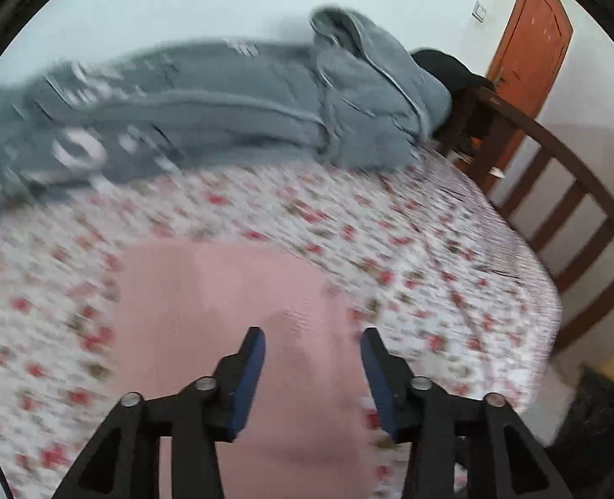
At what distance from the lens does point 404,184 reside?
21.95 inches

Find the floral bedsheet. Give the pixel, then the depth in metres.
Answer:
(423, 249), 0.398 metres

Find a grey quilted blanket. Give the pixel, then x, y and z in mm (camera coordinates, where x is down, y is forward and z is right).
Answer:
(231, 99), at (-248, 367, -123)

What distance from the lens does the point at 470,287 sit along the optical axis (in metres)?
0.354

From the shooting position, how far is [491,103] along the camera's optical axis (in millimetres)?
454

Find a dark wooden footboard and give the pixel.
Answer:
[568,208]

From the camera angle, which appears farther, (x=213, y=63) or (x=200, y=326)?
(x=213, y=63)

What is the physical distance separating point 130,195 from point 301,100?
344 mm

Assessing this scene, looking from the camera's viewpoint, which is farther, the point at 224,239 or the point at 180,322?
the point at 224,239

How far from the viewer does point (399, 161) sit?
19.18 inches

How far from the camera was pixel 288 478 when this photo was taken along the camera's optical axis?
15.3 cm

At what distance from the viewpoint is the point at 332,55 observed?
428 millimetres

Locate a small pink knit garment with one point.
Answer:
(231, 312)

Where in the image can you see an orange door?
(529,36)

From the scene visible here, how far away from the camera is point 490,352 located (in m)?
0.278

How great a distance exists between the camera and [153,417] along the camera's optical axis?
0.059m

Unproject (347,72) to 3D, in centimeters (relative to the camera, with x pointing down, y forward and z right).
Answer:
(-35.1, 42.5, 7.6)

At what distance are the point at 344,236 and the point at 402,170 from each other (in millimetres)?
335

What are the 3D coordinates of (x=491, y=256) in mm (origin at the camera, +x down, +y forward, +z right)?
(7, 419, 359)

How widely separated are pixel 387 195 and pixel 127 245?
468mm

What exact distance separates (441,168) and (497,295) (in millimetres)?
406

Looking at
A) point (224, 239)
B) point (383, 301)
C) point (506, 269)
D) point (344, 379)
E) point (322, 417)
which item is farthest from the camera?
point (506, 269)
